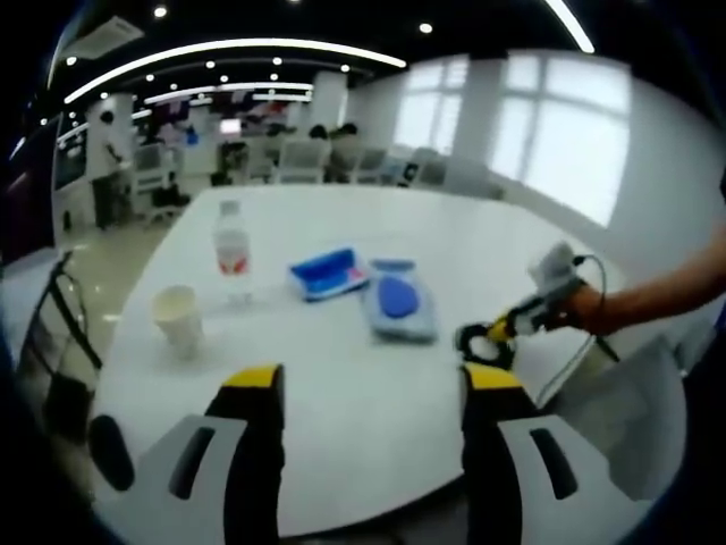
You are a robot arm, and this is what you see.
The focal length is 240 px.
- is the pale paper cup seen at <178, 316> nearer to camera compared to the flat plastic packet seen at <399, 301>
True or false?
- True
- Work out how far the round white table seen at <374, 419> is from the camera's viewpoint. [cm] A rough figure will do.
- 24 cm
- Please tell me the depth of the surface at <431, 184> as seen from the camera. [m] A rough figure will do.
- 2.38 m
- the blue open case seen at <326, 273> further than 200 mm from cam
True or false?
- True
